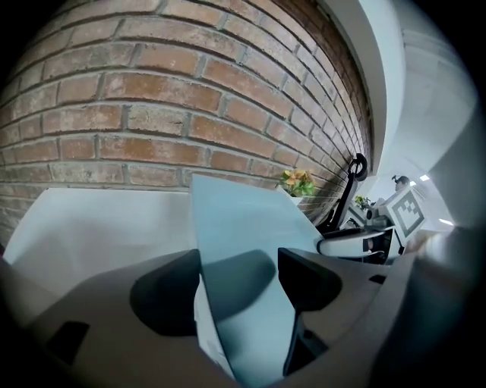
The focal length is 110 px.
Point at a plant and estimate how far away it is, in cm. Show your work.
Pixel: (297, 182)
Edge pixels: (279, 183), (313, 183)
Size in pixels = 313 − 279 = 34 px
Physical size ≈ 10.2 cm
Distance = focal length × physical size / size in pixels = 110 × 10.2 / 34 = 33.0 cm
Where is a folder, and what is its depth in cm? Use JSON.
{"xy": [244, 226], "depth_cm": 10.8}
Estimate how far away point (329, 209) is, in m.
1.074
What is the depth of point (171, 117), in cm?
17.3
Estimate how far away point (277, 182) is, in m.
0.412
